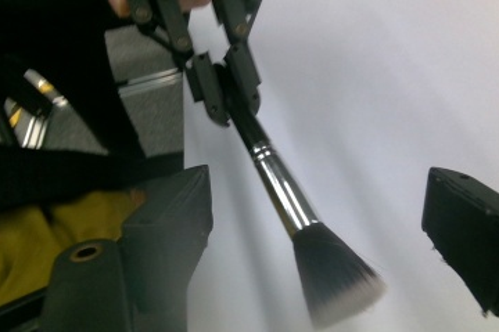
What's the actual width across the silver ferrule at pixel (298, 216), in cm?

Around 1.0 cm

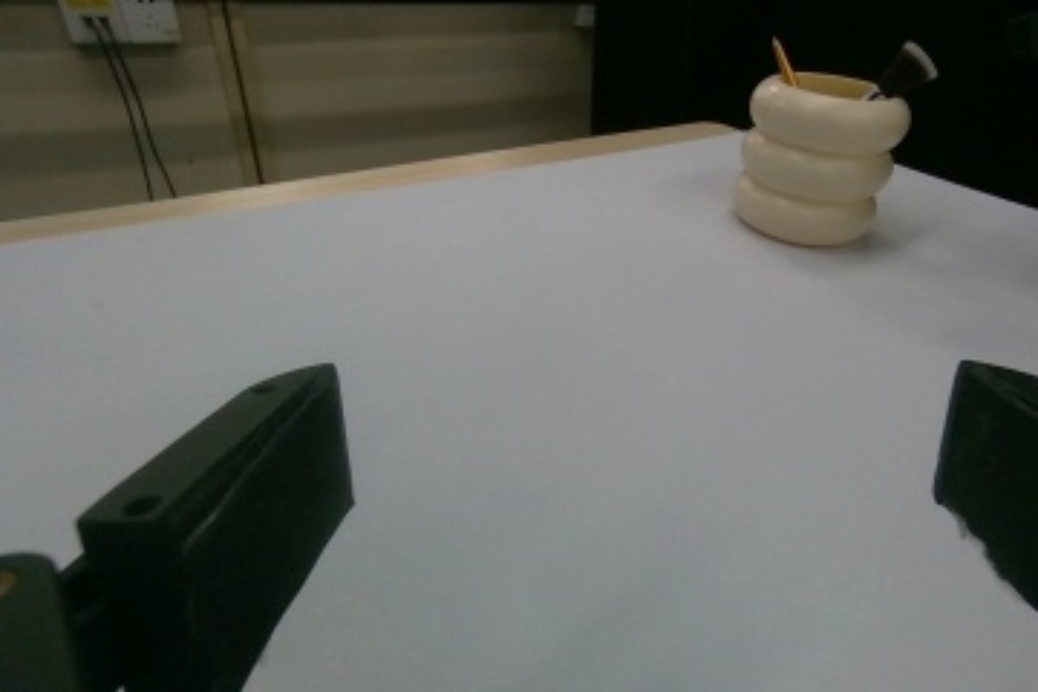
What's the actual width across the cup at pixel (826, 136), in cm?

Around 9.6 cm

